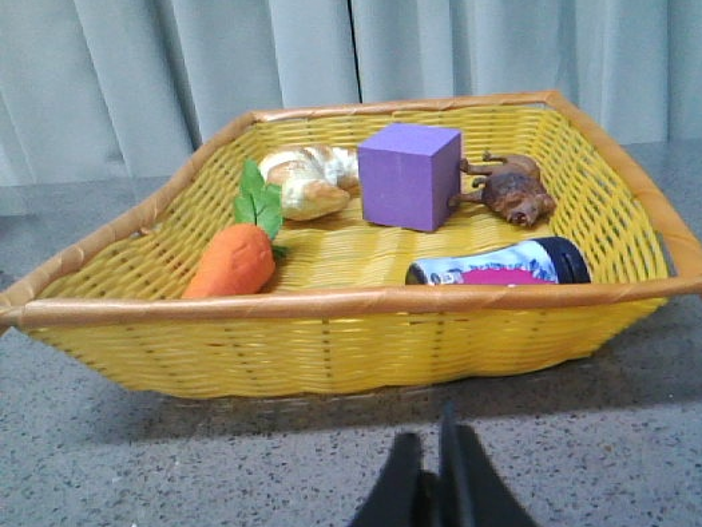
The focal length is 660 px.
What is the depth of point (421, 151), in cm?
45.9
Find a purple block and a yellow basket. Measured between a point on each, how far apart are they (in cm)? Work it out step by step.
Purple block: at (408, 161), depth ≈ 46.0 cm
Yellow basket: at (337, 325), depth ≈ 25.4 cm
Gap in the image plane ≈ 10.9 cm
Depth gap = 46.0 - 25.4 = 20.6 cm
Total distance = sqrt(gap in the image plane^2 + depth gap^2) = sqrt(10.9^2 + 20.6^2) = 23.3 cm
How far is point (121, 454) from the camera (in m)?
0.281
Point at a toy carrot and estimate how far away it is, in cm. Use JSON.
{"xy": [236, 262], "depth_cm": 37.7}
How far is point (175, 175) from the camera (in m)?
0.462
